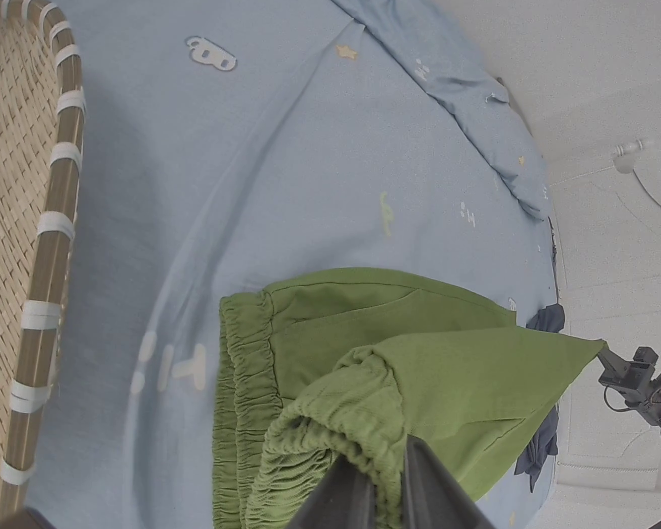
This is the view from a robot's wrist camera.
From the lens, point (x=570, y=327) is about 27.2 inches away.
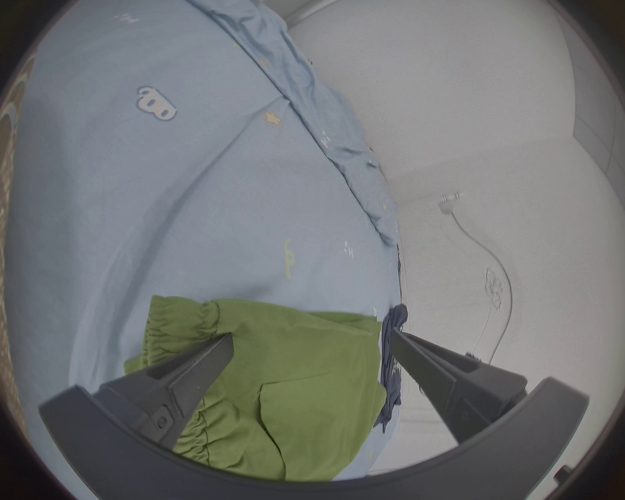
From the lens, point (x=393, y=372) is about 22.2 inches away.
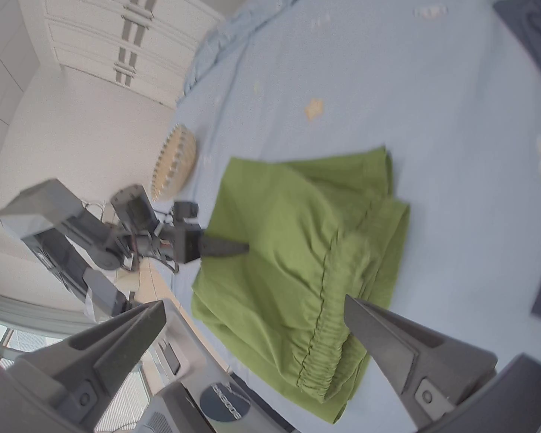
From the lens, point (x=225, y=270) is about 9.9 inches away.
